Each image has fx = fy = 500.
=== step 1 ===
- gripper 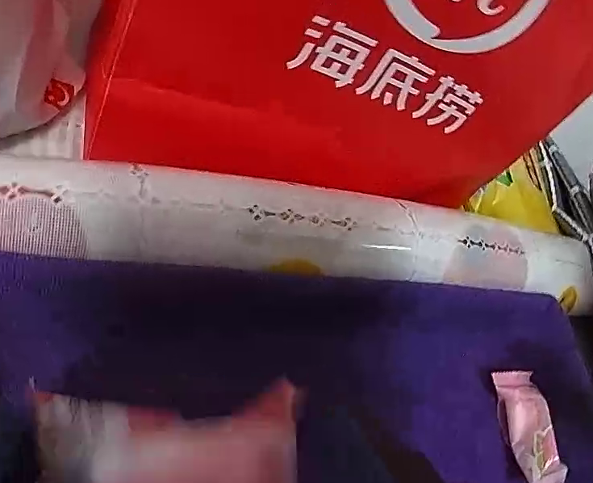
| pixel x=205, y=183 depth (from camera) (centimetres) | 17 |
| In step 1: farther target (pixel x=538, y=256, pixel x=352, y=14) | pixel x=538, y=256 |
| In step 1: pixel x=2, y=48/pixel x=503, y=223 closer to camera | pixel x=2, y=48 |
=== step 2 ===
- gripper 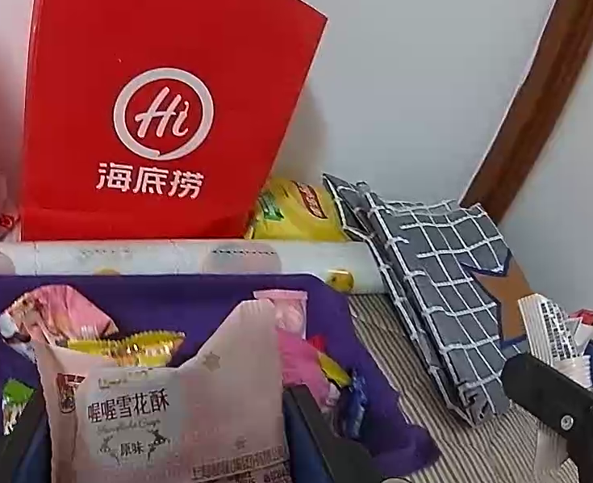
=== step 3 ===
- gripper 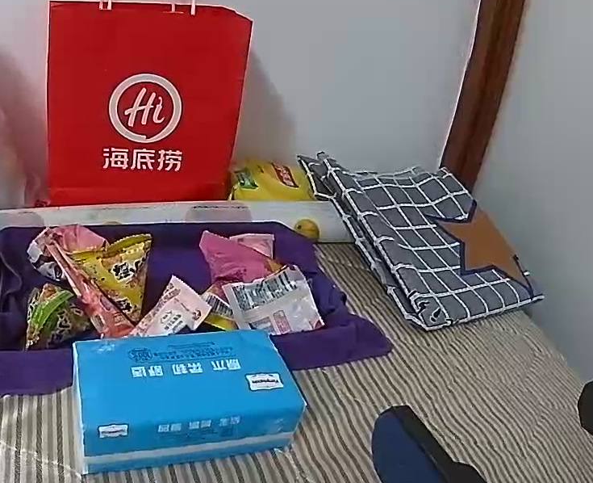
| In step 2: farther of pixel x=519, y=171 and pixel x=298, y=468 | pixel x=519, y=171 |
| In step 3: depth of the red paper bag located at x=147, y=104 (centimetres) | 53 |
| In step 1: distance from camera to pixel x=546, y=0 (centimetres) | 18 |
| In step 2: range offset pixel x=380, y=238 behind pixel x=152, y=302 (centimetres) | 15 |
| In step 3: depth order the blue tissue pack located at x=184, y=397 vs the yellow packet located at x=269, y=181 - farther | yellow packet |
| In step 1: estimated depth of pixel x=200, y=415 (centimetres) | 16 |
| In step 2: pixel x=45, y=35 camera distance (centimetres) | 30 |
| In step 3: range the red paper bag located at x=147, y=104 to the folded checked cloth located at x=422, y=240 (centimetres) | 40 |
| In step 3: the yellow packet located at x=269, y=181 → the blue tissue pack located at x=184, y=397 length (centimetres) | 43 |
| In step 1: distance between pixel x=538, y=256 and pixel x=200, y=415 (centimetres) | 24 |
